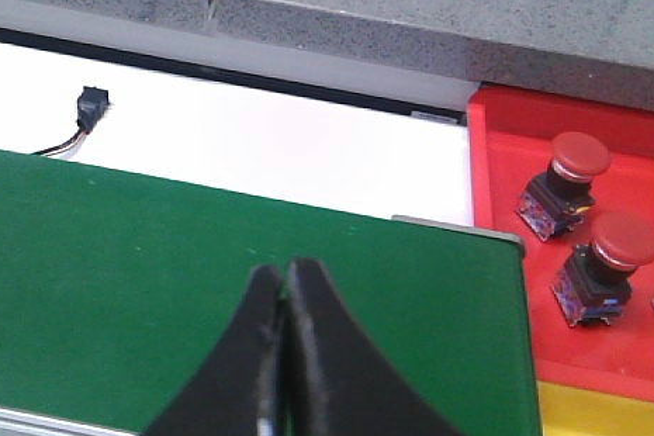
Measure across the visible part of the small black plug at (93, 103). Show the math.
True size ≈ 3.3 cm
Edge pixels: (93, 87), (93, 127)
Size in pixels = 127 - 87 = 40 px
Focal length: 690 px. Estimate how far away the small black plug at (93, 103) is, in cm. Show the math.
Depth = focal length · true size / size in pixels = 690 · 3.3 / 40 = 56.9 cm
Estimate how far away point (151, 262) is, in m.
0.373
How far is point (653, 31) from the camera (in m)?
0.537
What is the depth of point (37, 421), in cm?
31.3
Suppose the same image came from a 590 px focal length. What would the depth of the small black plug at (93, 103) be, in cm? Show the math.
Depth = focal length · true size / size in pixels = 590 · 3.3 / 40 = 48.7 cm
